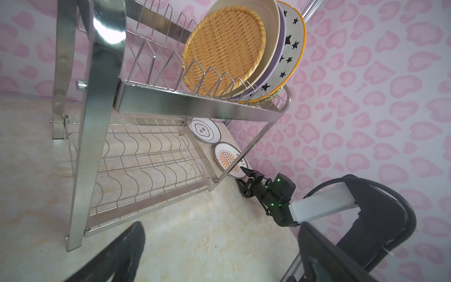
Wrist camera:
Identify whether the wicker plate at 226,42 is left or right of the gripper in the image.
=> Right
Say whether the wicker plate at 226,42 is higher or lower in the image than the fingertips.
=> Higher
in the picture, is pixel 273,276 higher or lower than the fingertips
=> Lower
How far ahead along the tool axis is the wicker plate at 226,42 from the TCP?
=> 0.302 m
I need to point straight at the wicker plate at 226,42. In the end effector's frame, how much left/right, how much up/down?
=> 0.018 m right, then 0.111 m up
